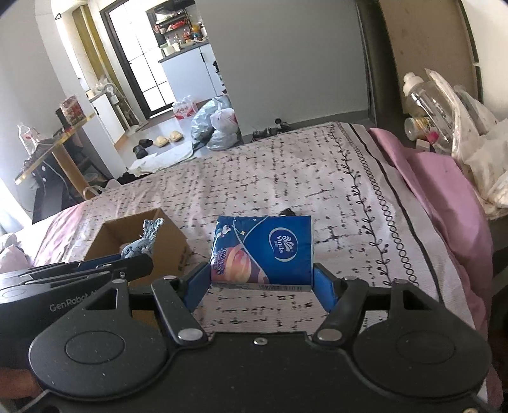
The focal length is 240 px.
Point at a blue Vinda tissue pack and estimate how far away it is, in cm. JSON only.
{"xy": [260, 253], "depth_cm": 13.9}
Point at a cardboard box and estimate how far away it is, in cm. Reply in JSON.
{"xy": [171, 251], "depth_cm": 33.3}
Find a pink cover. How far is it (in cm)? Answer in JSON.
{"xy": [434, 178], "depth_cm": 34.5}
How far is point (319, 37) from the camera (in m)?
1.11
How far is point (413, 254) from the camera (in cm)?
26.5
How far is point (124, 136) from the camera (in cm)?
265.3
